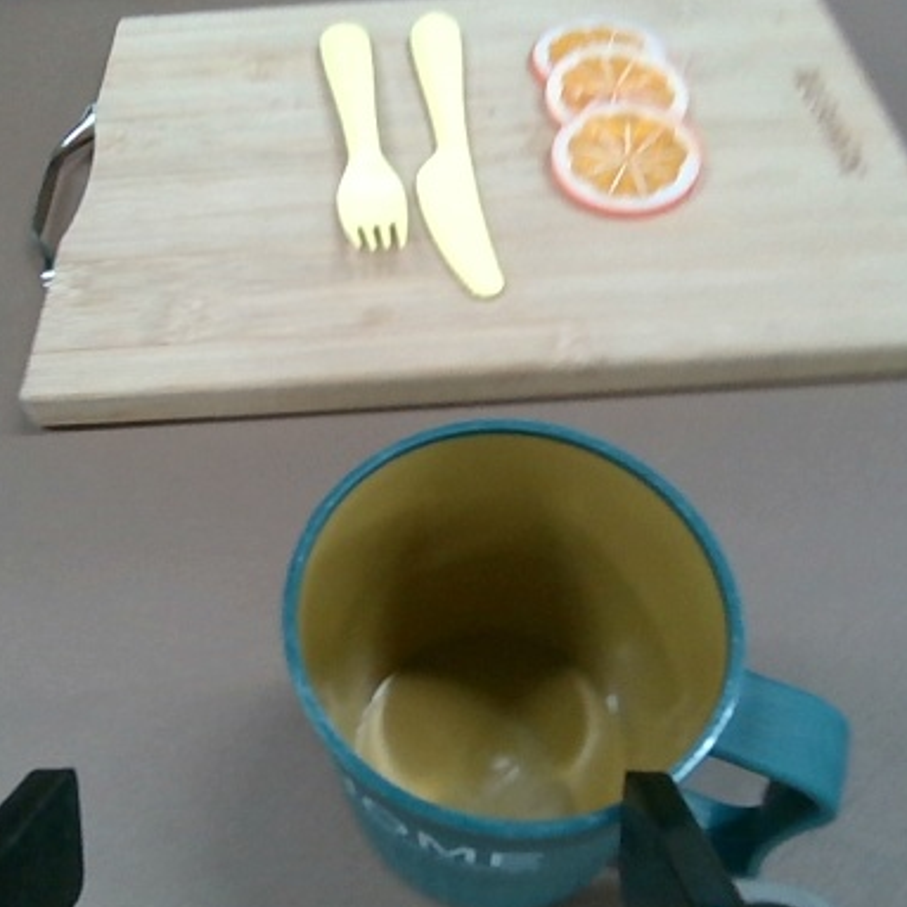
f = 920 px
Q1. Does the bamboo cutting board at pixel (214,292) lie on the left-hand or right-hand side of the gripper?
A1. Left!

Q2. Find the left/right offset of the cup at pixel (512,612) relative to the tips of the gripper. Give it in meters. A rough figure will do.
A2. Should be 0.04 meters to the right.

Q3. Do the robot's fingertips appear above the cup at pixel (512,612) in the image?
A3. No.

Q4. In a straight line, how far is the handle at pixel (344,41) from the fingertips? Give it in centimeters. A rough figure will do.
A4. Around 35 centimeters to the handle at pixel (344,41).

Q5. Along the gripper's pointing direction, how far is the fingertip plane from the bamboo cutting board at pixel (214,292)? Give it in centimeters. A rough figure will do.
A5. Roughly 17 centimeters ahead of the tips.

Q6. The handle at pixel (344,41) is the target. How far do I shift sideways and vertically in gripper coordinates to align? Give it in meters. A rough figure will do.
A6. In the gripper frame, pointing the fingers straight at the handle at pixel (344,41) calls for a shift of 0.02 meters to the left and 0.23 meters up.

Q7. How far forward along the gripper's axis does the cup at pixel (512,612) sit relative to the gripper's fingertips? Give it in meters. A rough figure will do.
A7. That'd be 0.08 meters.

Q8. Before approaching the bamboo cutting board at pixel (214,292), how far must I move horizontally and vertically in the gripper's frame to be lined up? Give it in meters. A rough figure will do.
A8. The gripper should go 0.06 meters to the left and 0.11 meters up.

